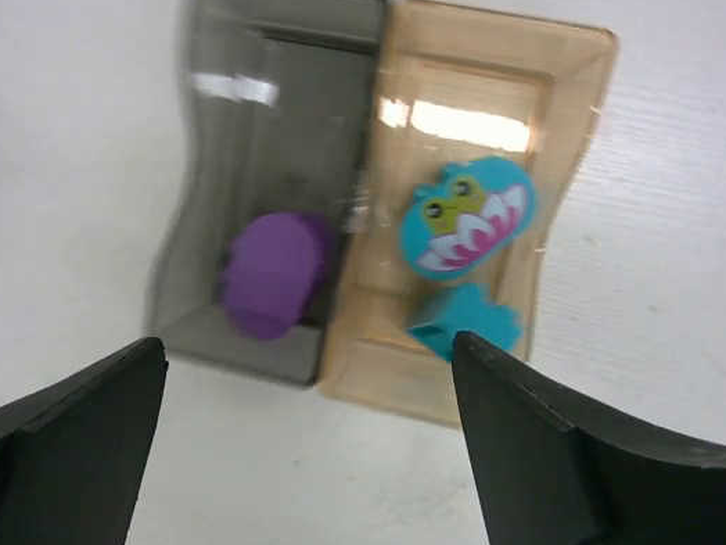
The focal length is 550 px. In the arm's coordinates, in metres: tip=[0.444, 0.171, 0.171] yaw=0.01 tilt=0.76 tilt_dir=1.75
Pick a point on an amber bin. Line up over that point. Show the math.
Amber bin: at (477, 83)
Spot straight below the gripper: (346, 297)
Gap right in the picture ≈ 0.056 m
Gap up in the picture ≈ 0.094 m
Picture right, in the arm's axes = (cos(yaw), sin(yaw)) = (cos(0.01), sin(0.01)) = (1.000, 0.010)
Picture up, in the arm's axes = (-sin(yaw), cos(yaw)) = (-0.010, 1.000)
Move = gap right × picture right + gap up × picture up = 0.056 × (1.000, 0.010) + 0.094 × (-0.010, 1.000) = (0.055, 0.095) m
Target = tip + move = (0.444, 0.171) + (0.055, 0.095) = (0.499, 0.266) m
Length of the move = √(0.055² + 0.095²) = 0.110 m
Lined up already (within 0.02 m)? 0.110 ≥ 0.02, so no
